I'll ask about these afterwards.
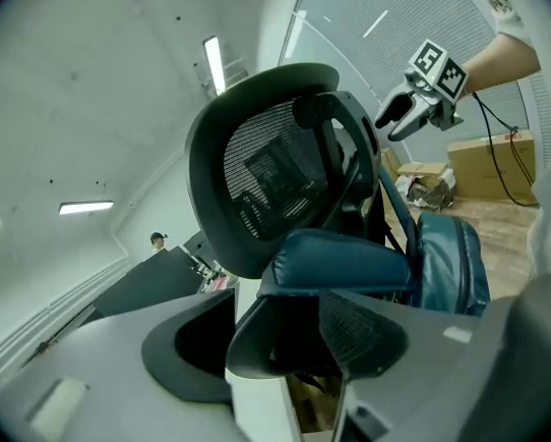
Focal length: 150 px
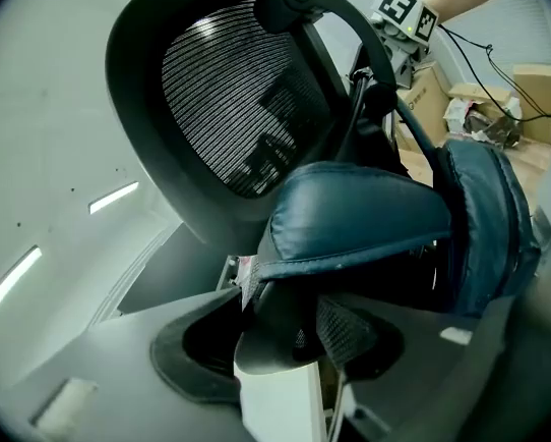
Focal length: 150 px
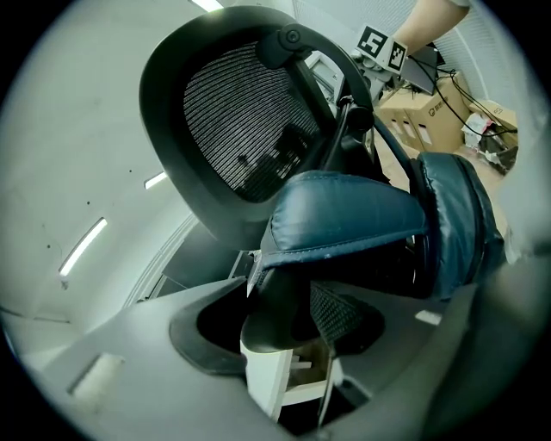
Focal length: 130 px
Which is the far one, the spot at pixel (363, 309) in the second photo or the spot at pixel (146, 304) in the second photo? The spot at pixel (146, 304) in the second photo.
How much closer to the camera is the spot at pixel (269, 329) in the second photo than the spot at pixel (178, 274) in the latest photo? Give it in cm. 40 cm.
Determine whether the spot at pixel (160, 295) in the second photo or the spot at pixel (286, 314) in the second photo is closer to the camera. The spot at pixel (286, 314) in the second photo.
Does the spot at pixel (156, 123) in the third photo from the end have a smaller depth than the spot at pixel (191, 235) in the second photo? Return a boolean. False
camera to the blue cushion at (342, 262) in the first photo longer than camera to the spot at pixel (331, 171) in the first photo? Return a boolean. False
